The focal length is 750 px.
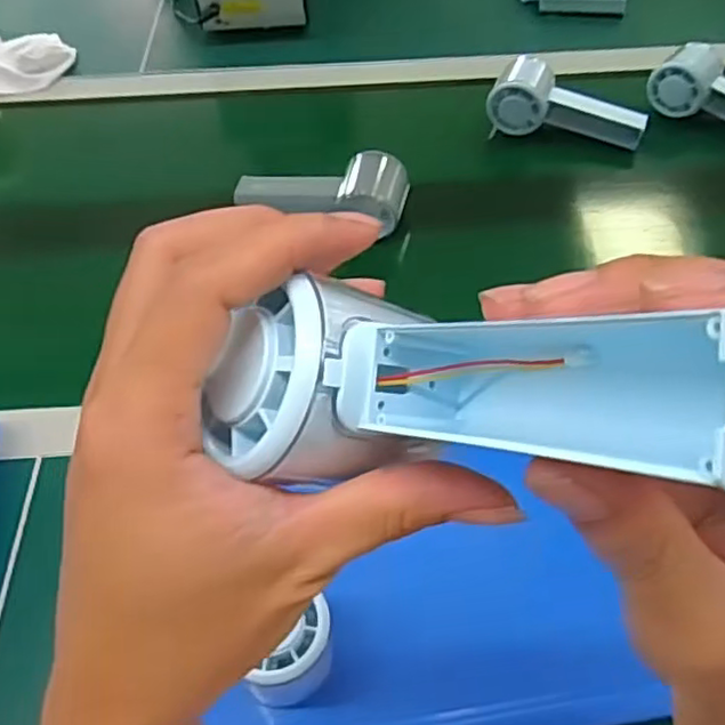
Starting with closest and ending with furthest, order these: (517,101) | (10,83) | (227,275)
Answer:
(227,275), (517,101), (10,83)

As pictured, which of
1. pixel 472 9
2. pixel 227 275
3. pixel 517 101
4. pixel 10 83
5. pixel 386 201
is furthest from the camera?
pixel 472 9

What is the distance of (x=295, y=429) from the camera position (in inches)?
7.01

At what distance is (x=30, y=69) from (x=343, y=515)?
32.45 inches

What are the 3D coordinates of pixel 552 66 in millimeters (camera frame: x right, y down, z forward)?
(193, -301, 744)

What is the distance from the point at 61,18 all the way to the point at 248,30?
1.460ft

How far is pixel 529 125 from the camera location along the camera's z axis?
0.729 metres

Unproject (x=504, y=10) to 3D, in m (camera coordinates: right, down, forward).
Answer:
(0.174, -0.434, 0.898)

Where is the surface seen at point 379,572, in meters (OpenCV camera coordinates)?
(0.011, 0.129, 0.465)

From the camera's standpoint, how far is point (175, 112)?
92.5 cm

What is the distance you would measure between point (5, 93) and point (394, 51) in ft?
1.436

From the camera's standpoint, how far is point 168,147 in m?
0.962

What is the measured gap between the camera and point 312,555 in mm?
188

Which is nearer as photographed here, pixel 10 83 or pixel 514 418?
pixel 514 418

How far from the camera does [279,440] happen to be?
0.591 feet

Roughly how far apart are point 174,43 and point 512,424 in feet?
2.841

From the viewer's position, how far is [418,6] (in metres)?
0.923

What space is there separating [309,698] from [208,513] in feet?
0.960

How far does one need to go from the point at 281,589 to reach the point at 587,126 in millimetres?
649

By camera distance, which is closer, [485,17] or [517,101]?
[517,101]

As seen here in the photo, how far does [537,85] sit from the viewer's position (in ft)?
2.383

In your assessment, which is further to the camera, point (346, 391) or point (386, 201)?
point (386, 201)

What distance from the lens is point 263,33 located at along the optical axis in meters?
0.900
